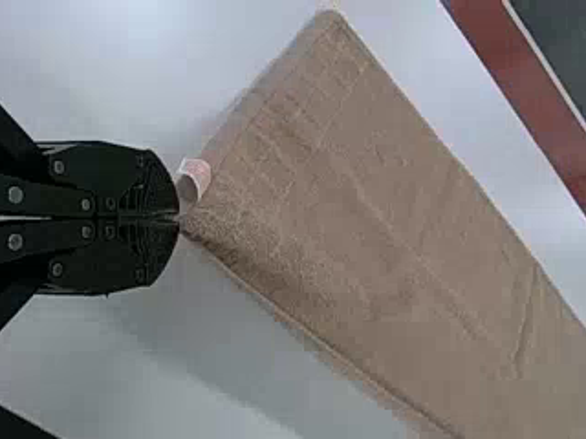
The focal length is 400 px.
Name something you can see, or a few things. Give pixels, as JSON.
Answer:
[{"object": "small white tag", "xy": [195, 172]}]

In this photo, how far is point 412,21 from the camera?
0.48 metres

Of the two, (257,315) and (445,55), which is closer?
(257,315)

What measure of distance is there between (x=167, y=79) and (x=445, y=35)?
38.9 cm

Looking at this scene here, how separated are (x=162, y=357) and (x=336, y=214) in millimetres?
178

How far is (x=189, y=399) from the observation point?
26.9 centimetres

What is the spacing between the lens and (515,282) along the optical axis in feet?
1.57

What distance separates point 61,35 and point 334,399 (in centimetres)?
33.7

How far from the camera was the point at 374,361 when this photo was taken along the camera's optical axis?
34.6 centimetres

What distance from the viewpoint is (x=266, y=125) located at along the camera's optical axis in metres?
0.33

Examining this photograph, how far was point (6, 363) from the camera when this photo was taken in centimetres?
22.3

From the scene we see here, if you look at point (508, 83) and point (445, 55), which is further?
point (508, 83)

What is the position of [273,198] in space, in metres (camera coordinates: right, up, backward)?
(-0.015, 0.017, -0.319)

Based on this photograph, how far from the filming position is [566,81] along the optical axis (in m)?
2.96

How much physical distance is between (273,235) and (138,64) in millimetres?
161

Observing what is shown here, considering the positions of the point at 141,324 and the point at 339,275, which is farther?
the point at 339,275

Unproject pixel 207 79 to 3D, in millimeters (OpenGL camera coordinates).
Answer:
(-68, 113, -321)

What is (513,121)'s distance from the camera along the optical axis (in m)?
0.56
